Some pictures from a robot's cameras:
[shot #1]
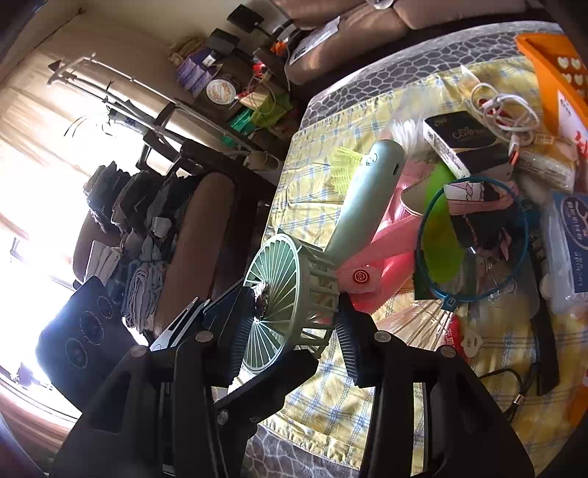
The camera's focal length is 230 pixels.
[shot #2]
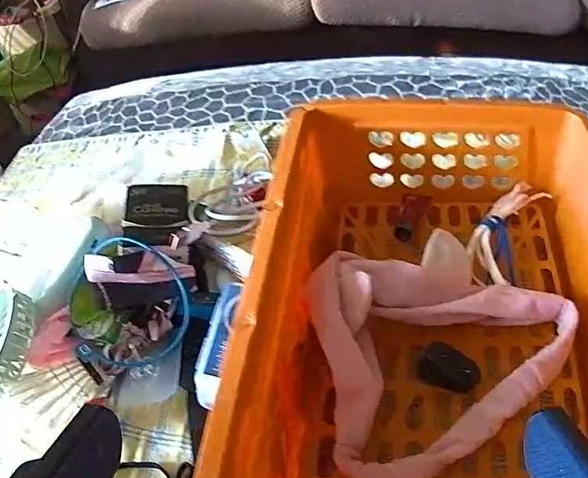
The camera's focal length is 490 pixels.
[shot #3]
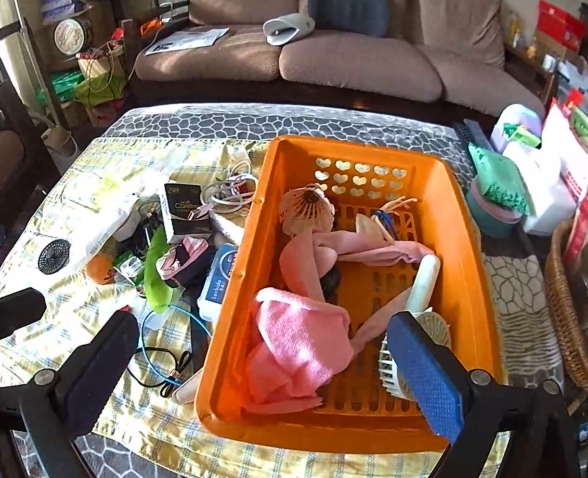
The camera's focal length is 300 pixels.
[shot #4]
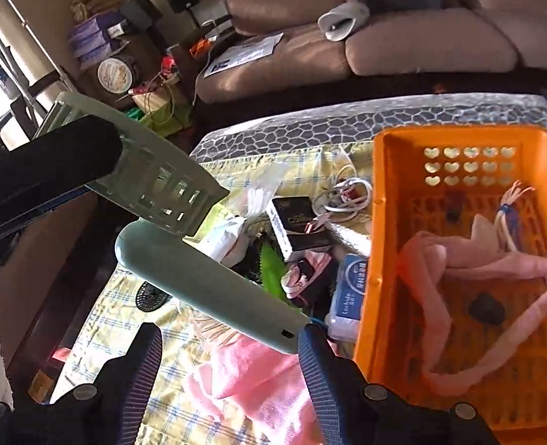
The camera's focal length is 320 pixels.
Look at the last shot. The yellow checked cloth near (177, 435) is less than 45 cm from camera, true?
Yes.
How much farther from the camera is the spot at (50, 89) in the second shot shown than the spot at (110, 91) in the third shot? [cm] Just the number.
24.8
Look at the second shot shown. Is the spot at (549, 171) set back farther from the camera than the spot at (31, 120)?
No.
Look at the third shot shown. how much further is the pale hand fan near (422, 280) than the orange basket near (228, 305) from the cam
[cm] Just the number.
7.9
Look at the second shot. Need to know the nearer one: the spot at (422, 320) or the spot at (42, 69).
spot at (422, 320)
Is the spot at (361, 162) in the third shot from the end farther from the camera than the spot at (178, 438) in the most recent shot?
Yes.
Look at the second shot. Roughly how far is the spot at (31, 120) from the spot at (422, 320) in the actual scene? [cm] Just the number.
155.4
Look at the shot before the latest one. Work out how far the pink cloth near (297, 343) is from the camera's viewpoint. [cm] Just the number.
21.2
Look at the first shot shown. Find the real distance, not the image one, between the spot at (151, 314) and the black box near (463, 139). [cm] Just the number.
91.1
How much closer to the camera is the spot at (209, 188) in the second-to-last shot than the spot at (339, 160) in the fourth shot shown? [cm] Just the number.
7.7
